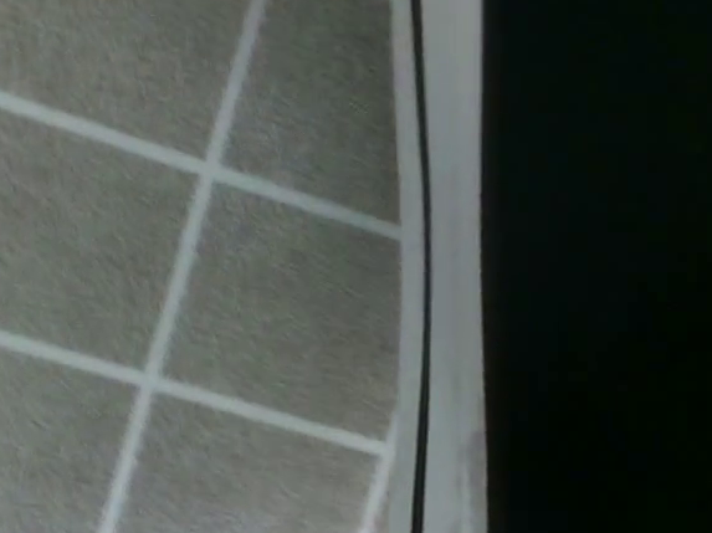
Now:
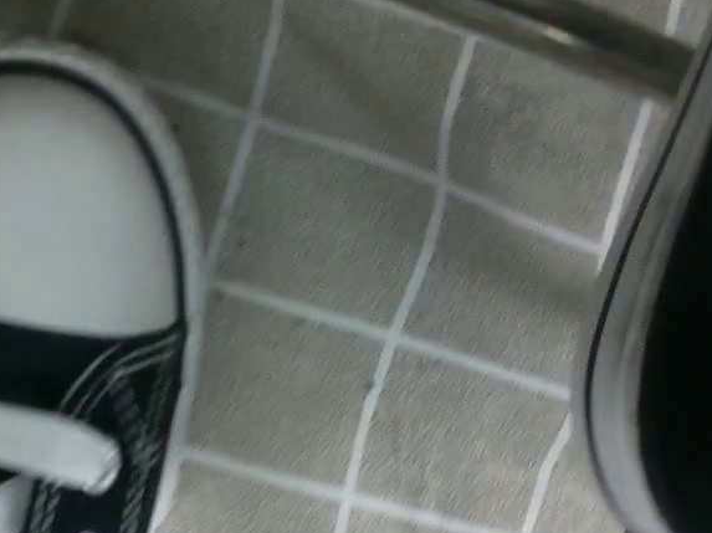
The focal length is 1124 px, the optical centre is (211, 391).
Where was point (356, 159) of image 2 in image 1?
out of view
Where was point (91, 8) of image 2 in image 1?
out of view
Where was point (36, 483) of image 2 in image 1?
out of view
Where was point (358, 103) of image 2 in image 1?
out of view
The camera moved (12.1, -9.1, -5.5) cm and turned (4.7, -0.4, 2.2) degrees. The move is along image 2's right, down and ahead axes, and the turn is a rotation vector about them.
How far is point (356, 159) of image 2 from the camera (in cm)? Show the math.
In image 1: out of view, so can't triangulate
Depth by eye ≈ 26.5 cm
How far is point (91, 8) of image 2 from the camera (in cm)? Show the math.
In image 1: out of view, so can't triangulate
Depth by eye ≈ 25.7 cm
